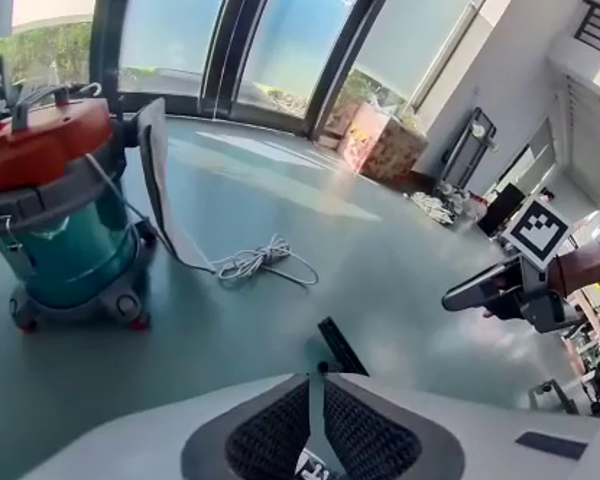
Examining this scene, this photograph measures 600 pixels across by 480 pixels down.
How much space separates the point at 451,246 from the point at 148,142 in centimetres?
182.4

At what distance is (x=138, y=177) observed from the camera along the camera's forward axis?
2.722ft

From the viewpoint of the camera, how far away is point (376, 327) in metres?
0.673

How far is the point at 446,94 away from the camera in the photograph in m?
1.642

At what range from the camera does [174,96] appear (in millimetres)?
1316

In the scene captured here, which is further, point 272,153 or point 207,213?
point 272,153

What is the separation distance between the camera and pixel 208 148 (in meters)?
1.204

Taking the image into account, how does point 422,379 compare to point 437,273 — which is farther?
point 437,273

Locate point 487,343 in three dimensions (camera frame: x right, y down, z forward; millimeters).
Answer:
(954, 505, 802)

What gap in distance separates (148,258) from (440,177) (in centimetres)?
269.2

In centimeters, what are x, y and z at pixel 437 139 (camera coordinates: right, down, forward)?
(140.4, -109.4, 197.1)

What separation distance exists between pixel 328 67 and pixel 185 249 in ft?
5.716

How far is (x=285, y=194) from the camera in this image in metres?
1.093

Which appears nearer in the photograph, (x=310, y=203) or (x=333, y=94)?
(x=310, y=203)

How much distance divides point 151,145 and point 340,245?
0.782m

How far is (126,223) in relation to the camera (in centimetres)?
43.2

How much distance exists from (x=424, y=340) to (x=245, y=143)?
1.490m

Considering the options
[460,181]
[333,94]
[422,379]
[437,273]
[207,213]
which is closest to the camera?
[422,379]

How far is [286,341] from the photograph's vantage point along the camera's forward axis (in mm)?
545

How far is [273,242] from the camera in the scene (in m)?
0.806

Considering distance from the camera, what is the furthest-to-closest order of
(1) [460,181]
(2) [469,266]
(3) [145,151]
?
1. (1) [460,181]
2. (2) [469,266]
3. (3) [145,151]

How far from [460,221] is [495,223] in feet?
2.375

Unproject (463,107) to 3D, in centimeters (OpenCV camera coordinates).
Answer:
(159.3, -139.3, 172.1)
